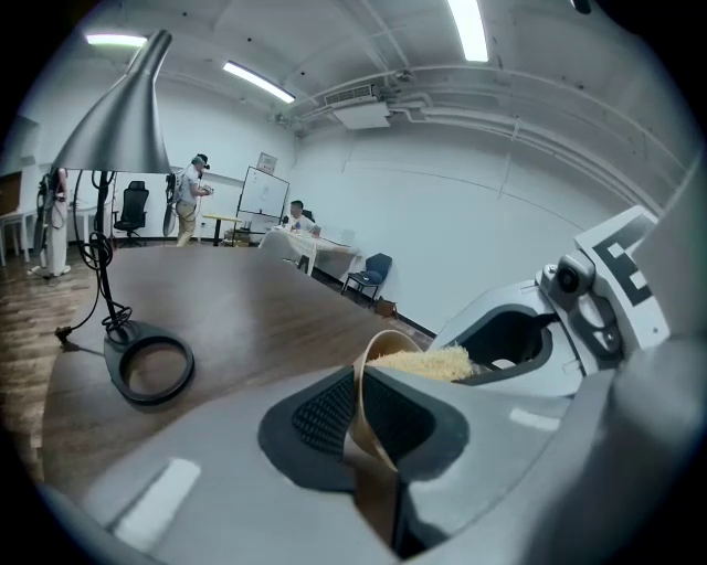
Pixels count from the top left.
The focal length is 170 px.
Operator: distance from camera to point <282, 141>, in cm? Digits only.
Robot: 300
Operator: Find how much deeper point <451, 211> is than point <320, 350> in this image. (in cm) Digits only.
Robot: 154
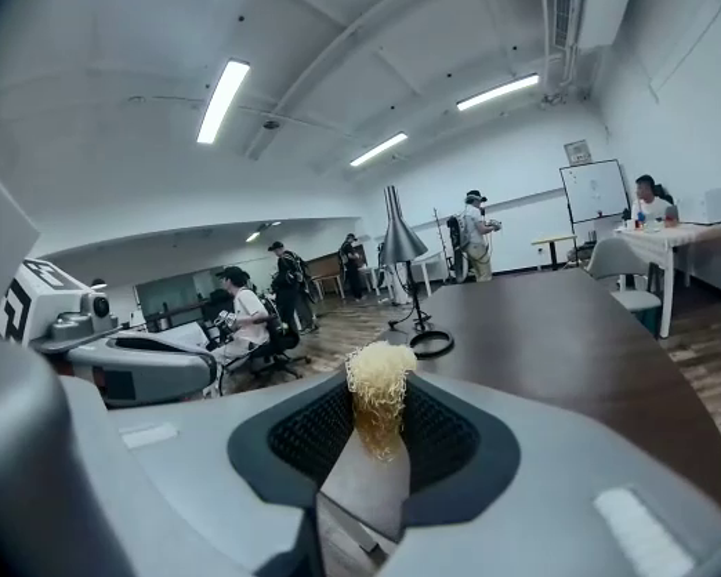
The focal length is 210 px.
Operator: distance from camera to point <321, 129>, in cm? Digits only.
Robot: 266
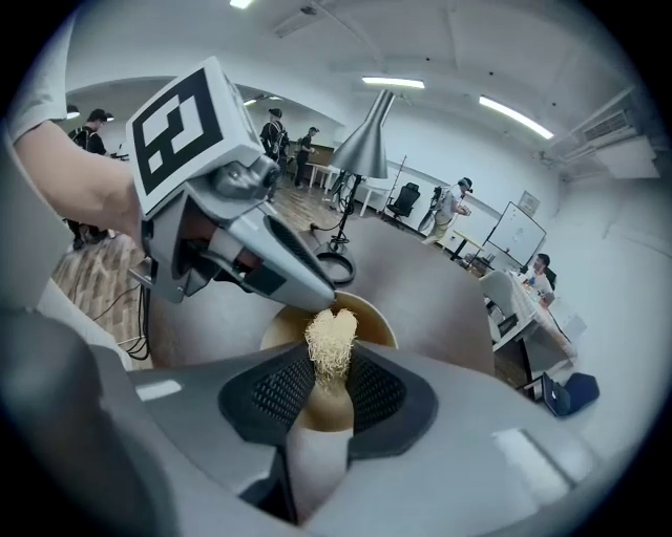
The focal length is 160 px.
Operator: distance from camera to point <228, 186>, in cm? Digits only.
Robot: 8
